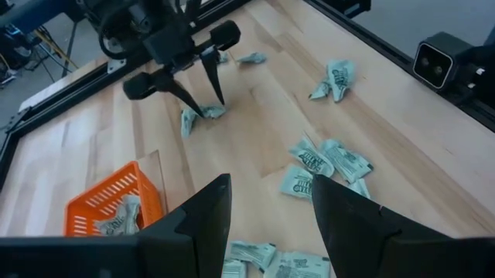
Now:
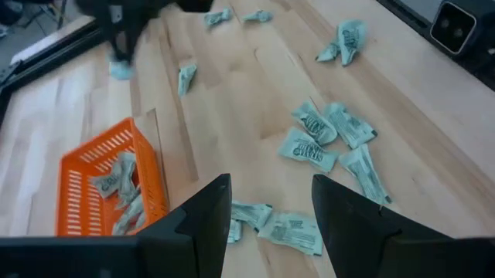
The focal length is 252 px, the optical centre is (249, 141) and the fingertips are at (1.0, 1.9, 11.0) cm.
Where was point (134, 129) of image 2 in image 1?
[138, 171]
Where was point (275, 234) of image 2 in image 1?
[280, 274]
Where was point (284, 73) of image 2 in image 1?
[280, 112]
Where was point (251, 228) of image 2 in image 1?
[256, 268]
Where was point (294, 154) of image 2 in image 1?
[294, 191]
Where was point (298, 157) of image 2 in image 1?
[298, 194]
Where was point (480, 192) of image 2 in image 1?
[482, 226]
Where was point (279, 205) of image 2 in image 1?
[283, 244]
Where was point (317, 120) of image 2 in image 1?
[314, 156]
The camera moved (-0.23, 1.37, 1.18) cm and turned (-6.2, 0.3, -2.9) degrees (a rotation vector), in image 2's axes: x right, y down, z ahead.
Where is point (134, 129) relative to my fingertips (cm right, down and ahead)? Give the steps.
Same point in image 1: (138, 171)
Lens distortion: small
Corrected for the turn = (138, 171) rotated by (6.2, -0.3, 2.9) degrees = (136, 138)
Parallax in y = 138 - 129 = 9 px, too small to triangulate
Depth by eye ≈ 30.3 cm
Right of the camera = (x - centre x) · depth / focal length = (134 - 249) · 30.3 / 252 = -13.8 cm
Down from the camera = (y - centre y) · depth / focal length = (129 - 141) · 30.3 / 252 = -1.4 cm
Offset = (right, down, depth) - fingertips = (-13.8, -1.4, 30.3) - (1.0, 1.9, 11.0) = (-14.8, -3.3, 19.3) cm
Between the fingers? no
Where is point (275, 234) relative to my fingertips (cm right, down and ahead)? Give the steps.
Same point in image 1: (280, 274)
Lens distortion: small
Corrected for the turn = (280, 274) rotated by (6.2, -0.3, 2.9) degrees = (271, 242)
Parallax in y = 242 - 234 = 8 px, too small to triangulate
Depth by eye ≈ 23.7 cm
Right of the camera = (x - centre x) · depth / focal length = (275 - 249) · 23.7 / 252 = 2.4 cm
Down from the camera = (y - centre y) · depth / focal length = (234 - 141) · 23.7 / 252 = 8.7 cm
Offset = (right, down, depth) - fingertips = (2.4, 8.7, 23.7) - (1.0, 1.9, 11.0) = (1.4, 6.8, 12.7) cm
Between the fingers? no
